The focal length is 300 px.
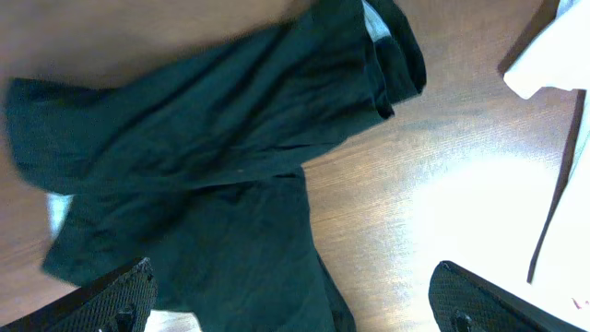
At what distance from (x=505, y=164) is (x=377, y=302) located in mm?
236

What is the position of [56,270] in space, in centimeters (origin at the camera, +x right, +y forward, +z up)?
(-36.1, 45.4, -16.2)

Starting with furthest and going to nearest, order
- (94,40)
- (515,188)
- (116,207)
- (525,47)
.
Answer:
(116,207)
(94,40)
(515,188)
(525,47)

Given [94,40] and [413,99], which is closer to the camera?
[413,99]

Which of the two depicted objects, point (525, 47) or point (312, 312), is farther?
point (312, 312)

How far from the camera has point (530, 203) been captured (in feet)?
1.157

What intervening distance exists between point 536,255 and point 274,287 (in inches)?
12.97

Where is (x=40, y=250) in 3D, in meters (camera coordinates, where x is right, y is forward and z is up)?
(-0.394, 0.463, -0.134)

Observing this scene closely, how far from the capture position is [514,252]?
36.6 cm

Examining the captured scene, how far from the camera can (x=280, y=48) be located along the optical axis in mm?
346

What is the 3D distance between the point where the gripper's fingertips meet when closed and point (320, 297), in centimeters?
33.8

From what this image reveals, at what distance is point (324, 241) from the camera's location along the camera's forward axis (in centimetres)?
39.7

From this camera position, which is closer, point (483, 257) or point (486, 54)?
point (486, 54)

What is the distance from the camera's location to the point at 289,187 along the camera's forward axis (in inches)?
15.17

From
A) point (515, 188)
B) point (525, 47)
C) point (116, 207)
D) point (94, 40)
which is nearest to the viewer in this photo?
point (525, 47)

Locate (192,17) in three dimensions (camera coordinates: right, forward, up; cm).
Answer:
(-12.3, 36.5, 18.1)

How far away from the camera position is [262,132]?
363 mm

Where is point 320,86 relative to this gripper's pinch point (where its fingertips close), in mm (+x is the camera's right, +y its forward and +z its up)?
(32, 247, 125)

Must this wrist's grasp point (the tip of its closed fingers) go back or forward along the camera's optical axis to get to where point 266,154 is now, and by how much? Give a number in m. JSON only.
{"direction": "forward", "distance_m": 0.272}

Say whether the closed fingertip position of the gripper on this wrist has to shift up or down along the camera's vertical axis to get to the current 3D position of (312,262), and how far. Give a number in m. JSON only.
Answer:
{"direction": "down", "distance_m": 0.095}

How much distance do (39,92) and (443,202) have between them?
532 mm

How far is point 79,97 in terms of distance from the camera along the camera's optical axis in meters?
0.381

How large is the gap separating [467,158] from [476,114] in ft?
0.167

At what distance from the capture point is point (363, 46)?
326 millimetres

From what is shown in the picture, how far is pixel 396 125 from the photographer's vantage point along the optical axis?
1.169 feet

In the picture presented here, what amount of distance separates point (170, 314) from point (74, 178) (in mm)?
240
